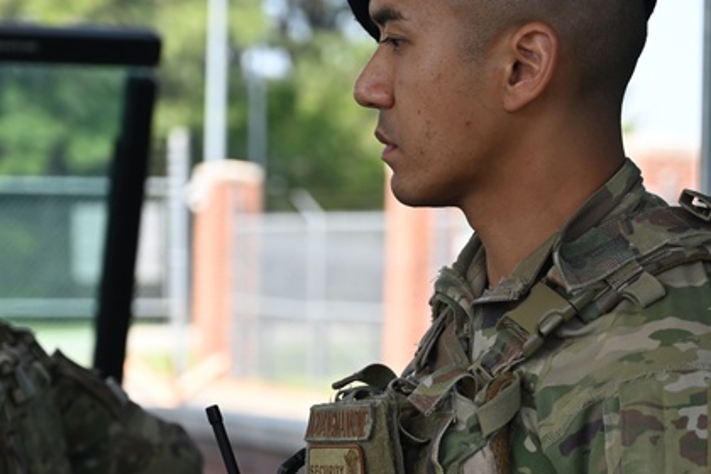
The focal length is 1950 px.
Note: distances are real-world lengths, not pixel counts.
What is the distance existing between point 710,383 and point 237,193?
19.7 meters

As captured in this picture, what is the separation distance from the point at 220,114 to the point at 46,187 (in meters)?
18.5

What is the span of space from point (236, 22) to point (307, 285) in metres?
8.87

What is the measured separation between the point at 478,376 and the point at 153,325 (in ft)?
63.0

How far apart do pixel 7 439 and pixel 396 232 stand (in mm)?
15363

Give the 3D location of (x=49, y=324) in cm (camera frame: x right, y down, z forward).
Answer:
(-85, 24, 545)

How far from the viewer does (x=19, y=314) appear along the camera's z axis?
18.0 ft

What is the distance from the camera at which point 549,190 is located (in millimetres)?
2195

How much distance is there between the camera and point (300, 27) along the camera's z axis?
111ft

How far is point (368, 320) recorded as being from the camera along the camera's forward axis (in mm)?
19925

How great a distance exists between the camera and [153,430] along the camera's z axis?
3.85m

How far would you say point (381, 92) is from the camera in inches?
86.5

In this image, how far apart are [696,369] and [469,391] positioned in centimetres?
29

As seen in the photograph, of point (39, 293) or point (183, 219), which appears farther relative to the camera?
point (183, 219)

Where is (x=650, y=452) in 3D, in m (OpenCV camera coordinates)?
(0.28, 0.20, 1.84)

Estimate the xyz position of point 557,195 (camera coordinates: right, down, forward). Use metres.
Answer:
(0.23, -0.05, 2.20)

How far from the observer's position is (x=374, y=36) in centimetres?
233

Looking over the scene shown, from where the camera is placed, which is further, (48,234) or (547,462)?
(48,234)

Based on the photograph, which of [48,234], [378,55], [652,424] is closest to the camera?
[652,424]

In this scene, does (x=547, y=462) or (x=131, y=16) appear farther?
(x=131, y=16)

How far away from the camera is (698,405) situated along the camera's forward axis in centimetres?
184

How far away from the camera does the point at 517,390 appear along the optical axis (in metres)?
2.00

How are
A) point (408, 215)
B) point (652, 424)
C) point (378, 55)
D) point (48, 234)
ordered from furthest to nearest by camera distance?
point (408, 215), point (48, 234), point (378, 55), point (652, 424)
